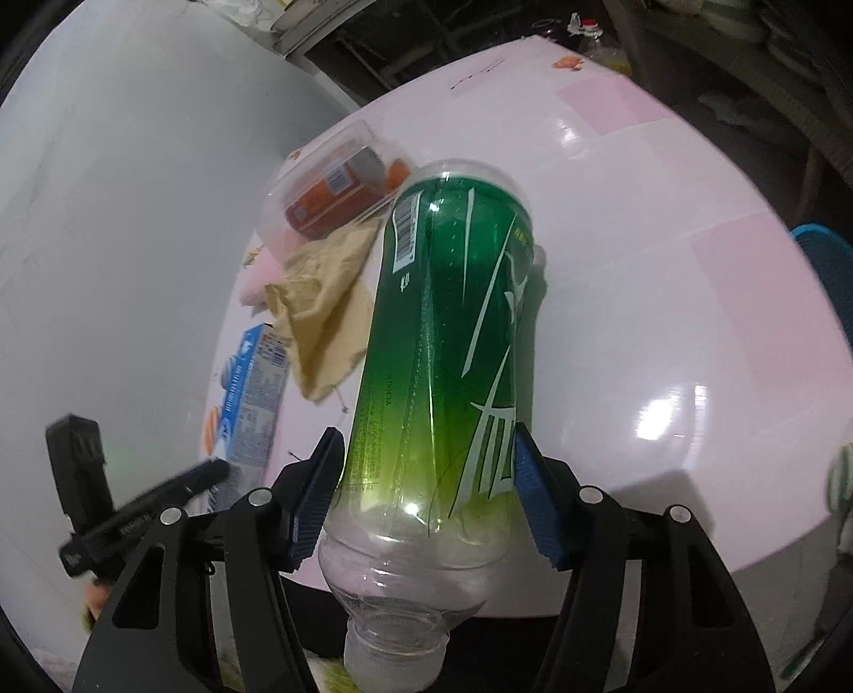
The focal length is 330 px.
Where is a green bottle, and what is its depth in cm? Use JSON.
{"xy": [416, 540], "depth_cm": 8.2}
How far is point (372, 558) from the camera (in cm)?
7.9
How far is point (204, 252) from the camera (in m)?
0.46
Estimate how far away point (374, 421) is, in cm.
10.3
